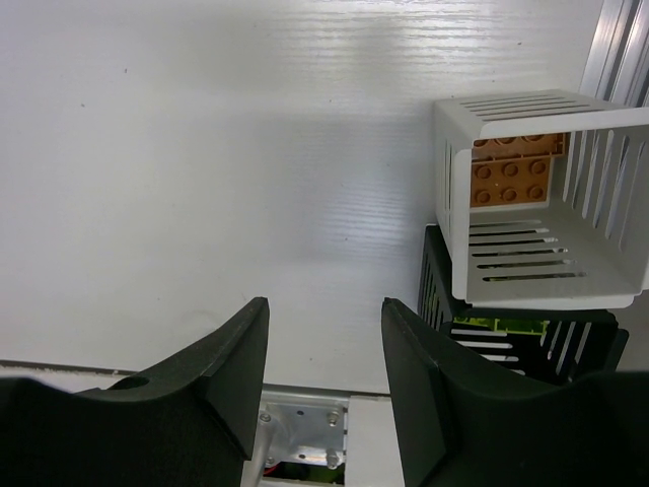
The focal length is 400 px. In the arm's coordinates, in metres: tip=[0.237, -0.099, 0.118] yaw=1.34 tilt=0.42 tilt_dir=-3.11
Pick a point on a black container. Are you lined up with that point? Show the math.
Black container: pixel (582, 342)
Where the gripper would land: (349, 191)
Error right in the image ≈ 0.130 m
Error up in the image ≈ -0.053 m
Image right, in the arm's axes = (cos(yaw), sin(yaw)) = (cos(1.34), sin(1.34)) = (0.229, 0.973)
Image up, in the arm's axes = (-sin(yaw), cos(yaw)) = (-0.973, 0.229)
Move = error right × image right + error up × image up = 0.130 × (0.229, 0.973) + (-0.053) × (-0.973, 0.229) = (0.081, 0.114) m
Target = tip + move = (0.237, -0.099) + (0.081, 0.114) = (0.318, 0.015) m
Length of the move = √(0.081² + 0.114²) = 0.140 m
Lined up (within 0.02 m)? 0.140 ≥ 0.02, so no
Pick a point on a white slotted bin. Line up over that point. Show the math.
White slotted bin: pixel (571, 251)
Where the gripper would land: (349, 191)
Error right in the image ≈ 0.124 m
Error up in the image ≈ -0.010 m
Image right, in the arm's axes = (cos(yaw), sin(yaw)) = (cos(1.34), sin(1.34)) = (0.229, 0.973)
Image up, in the arm's axes = (-sin(yaw), cos(yaw)) = (-0.973, 0.229)
Move = error right × image right + error up × image up = 0.124 × (0.229, 0.973) + (-0.010) × (-0.973, 0.229) = (0.038, 0.118) m
Target = tip + move = (0.237, -0.099) + (0.038, 0.118) = (0.275, 0.019) m
Length of the move = √(0.038² + 0.118²) = 0.124 m
Lined up already (within 0.02 m)? 0.124 ≥ 0.02, so no
